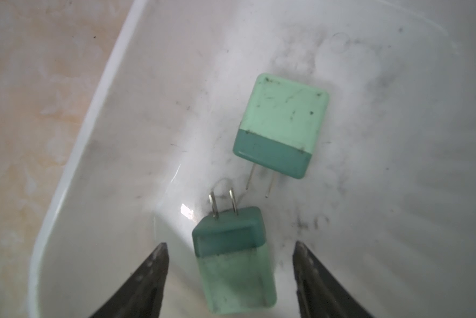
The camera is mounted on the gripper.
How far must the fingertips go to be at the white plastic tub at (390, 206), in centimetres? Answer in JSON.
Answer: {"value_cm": 9.8}
